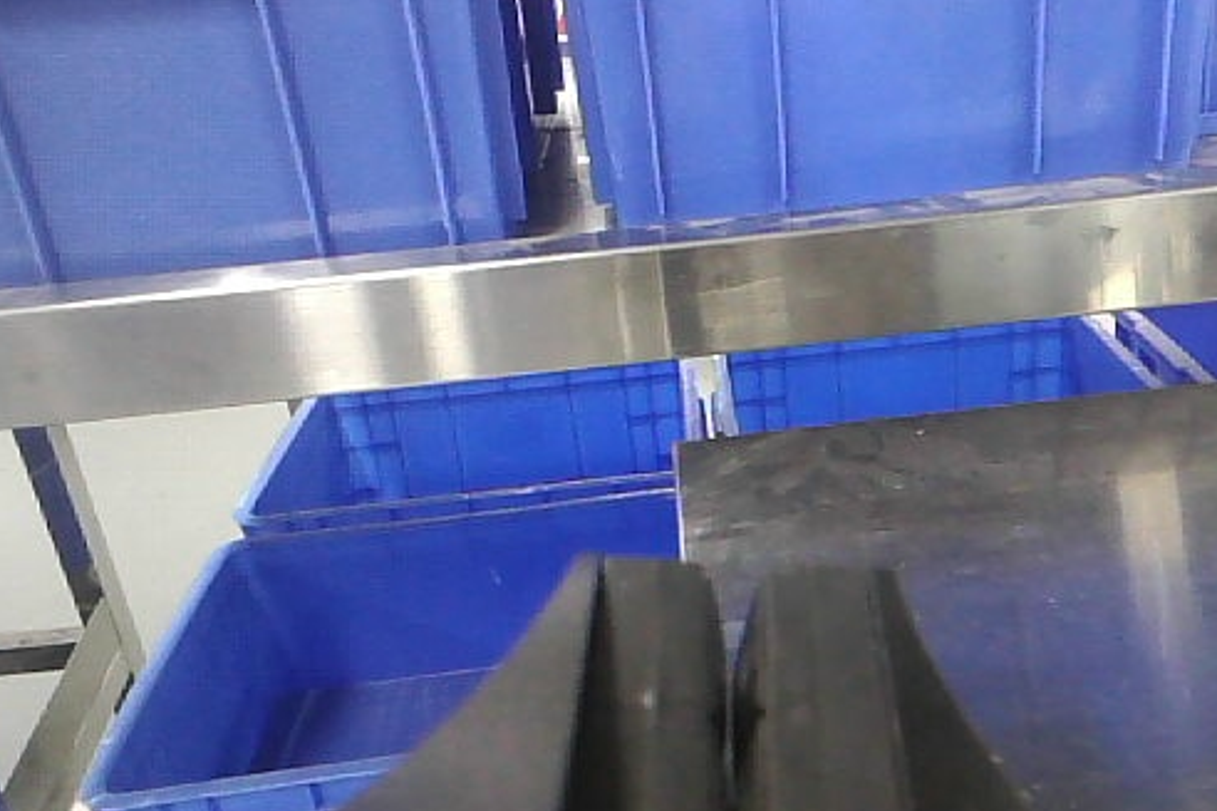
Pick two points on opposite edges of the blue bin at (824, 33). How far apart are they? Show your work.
Actual size: about 32.6 cm
Endpoints: (572, 55), (1209, 1)
Size in the image = sqrt((1209 - 572)^2 + (55 - 1)^2) = 639 px
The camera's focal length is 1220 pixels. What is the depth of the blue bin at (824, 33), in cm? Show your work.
Distance = focal length * actual size / size in the image = 1220 * 32.6 / 639 = 62.2 cm
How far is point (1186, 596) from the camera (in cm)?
46.6
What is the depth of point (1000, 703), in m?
0.420
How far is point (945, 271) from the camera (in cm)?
60.6
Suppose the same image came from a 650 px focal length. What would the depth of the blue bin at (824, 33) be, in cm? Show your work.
Distance = focal length * actual size / size in the image = 650 * 32.6 / 639 = 33.2 cm
